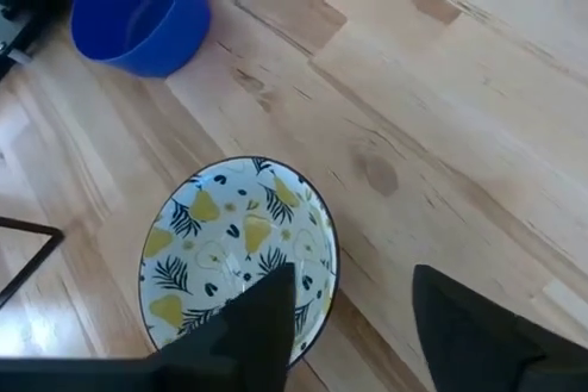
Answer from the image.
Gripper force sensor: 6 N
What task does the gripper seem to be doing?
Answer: It seems to be reaching down to grasp the pear-patterned bowl by its rim.
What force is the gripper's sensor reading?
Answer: 6 N
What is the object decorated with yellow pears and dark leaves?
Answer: It is a round bowl with a dark rim.
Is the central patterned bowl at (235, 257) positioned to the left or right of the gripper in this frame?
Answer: left
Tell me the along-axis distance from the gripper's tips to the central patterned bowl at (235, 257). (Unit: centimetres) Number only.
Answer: 13
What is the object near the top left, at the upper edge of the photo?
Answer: A blue bowl or cup
